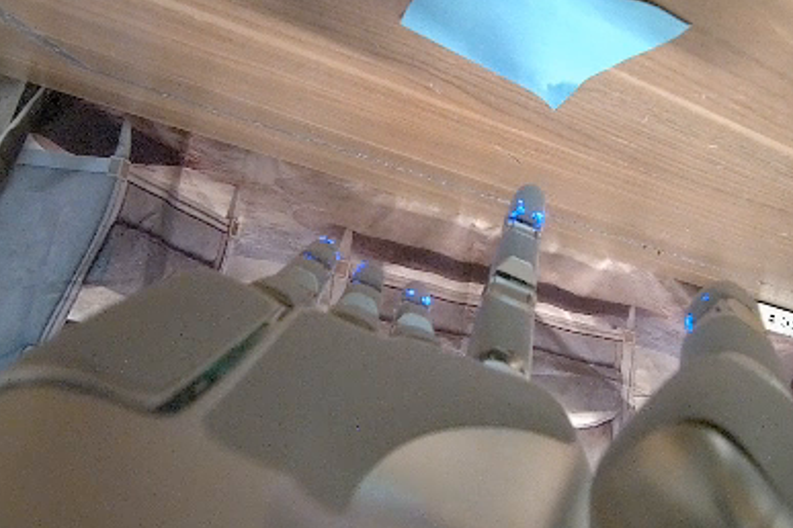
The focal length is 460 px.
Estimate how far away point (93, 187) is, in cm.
64.1
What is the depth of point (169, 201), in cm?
68.0
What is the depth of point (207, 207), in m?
0.693
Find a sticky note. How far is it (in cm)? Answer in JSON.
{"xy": [544, 29], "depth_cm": 15.2}
